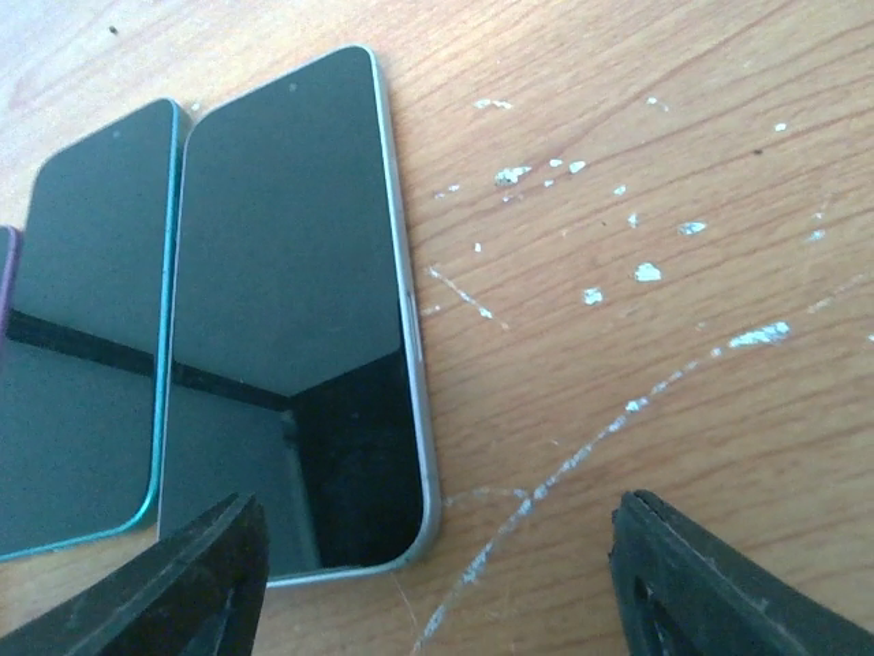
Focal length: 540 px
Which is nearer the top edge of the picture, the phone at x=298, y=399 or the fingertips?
The phone at x=298, y=399

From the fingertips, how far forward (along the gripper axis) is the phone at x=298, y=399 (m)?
0.04

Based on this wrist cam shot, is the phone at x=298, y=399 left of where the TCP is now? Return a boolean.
True

